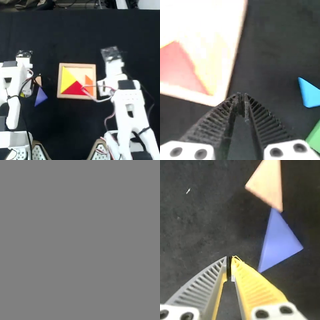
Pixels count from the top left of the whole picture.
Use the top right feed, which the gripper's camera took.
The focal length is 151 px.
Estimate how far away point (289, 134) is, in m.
0.09
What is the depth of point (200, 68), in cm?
16.9
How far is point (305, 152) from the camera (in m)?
0.07
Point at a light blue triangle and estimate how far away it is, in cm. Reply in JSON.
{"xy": [314, 95], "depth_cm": 17.3}
